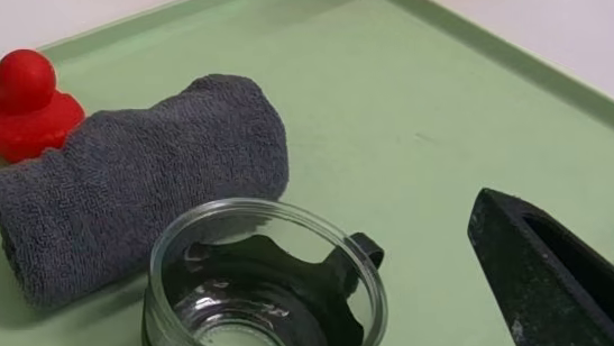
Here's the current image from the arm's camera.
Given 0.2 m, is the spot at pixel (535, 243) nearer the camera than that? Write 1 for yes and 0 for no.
1

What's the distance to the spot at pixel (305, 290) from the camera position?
approx. 0.27 m

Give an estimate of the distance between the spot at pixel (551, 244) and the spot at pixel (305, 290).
approx. 0.16 m

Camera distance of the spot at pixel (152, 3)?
approx. 0.44 m

